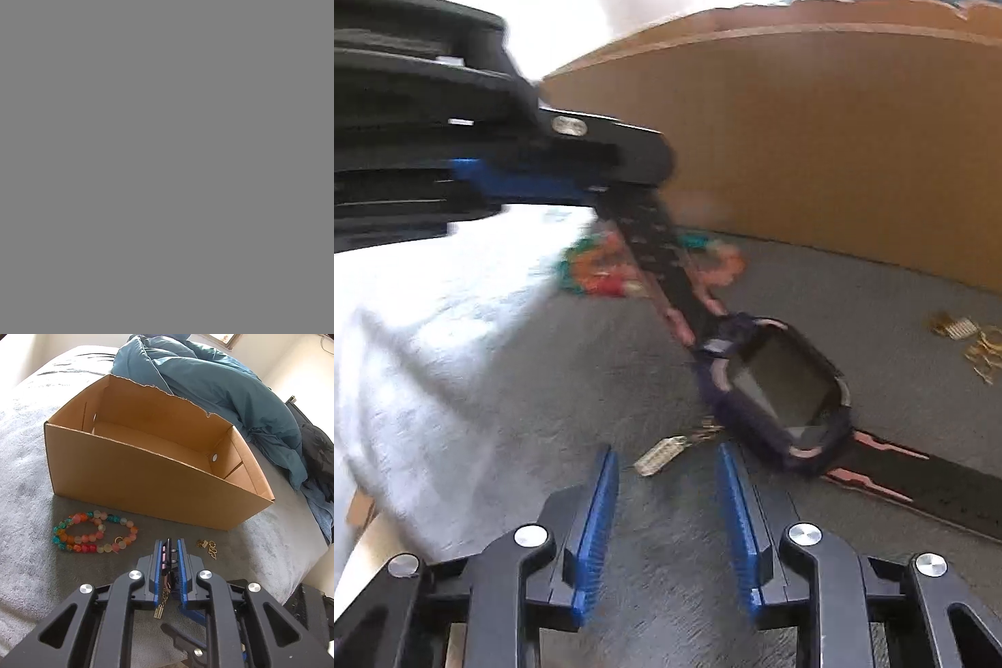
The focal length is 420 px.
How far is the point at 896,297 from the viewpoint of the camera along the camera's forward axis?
0.170 metres

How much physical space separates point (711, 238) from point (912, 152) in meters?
0.125

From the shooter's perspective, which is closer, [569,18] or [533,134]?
[533,134]

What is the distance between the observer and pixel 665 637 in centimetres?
10.7

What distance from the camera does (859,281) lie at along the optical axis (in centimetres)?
18.2

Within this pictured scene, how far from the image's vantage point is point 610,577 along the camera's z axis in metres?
0.126

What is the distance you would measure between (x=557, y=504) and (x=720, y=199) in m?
0.164

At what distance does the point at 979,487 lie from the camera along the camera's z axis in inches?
4.03

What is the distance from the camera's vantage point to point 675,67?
5.99 inches

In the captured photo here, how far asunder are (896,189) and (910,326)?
5.7 cm

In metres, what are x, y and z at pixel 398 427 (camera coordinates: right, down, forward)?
(-0.171, 0.056, 0.222)

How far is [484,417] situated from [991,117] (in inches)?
9.95

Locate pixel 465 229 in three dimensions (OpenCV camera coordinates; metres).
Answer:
(-0.213, -0.111, 0.398)

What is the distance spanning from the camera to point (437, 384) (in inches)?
9.04

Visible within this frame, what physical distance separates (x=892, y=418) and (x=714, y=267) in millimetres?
119

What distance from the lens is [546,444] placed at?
0.175m

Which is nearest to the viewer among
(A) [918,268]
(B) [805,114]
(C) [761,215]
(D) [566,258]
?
(B) [805,114]

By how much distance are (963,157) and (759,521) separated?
13.5cm

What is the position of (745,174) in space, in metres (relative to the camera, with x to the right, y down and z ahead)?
(0.035, -0.073, 0.181)

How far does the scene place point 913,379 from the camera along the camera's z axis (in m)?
0.141

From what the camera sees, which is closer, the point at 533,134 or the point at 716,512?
the point at 533,134

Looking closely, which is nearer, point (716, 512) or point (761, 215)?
point (716, 512)

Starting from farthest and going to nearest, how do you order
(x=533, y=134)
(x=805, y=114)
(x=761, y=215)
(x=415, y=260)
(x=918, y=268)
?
(x=415, y=260) > (x=761, y=215) > (x=918, y=268) > (x=805, y=114) > (x=533, y=134)
